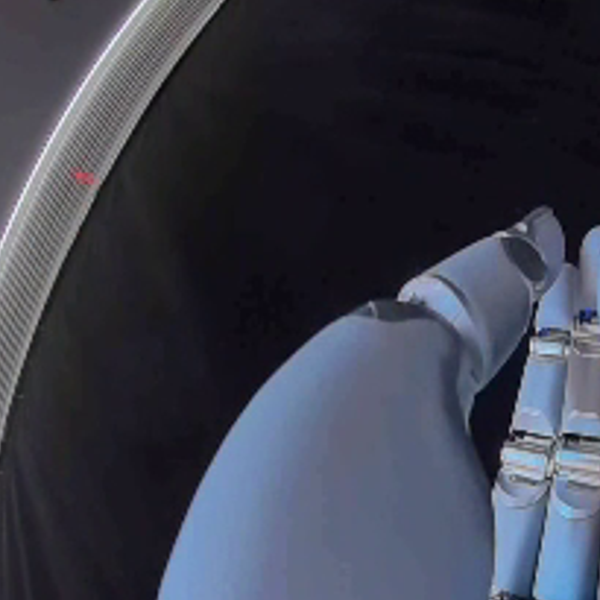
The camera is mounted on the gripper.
- Which has the larger depth value, pixel 180,121 or pixel 578,45? Answer in JSON.
- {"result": "pixel 180,121"}
- Is the gap between the camera and pixel 133,449 smaller than 50cm? Answer in JSON.
- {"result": false}
- How much distance separates the camera from pixel 294,168? (in cm) Answer in JSON.
- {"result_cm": 86.5}
- How far would I have to move to get from pixel 294,168 to pixel 578,45 in a straight line? (in cm) Answer in JSON.
- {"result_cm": 60.8}
- What's the camera depth reading for pixel 326,95? (in cm) Answer in JSON.
- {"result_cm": 88.8}
- How far is pixel 440,206 from where the picture was taken? (in cm) Answer in JSON.
- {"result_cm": 64.0}
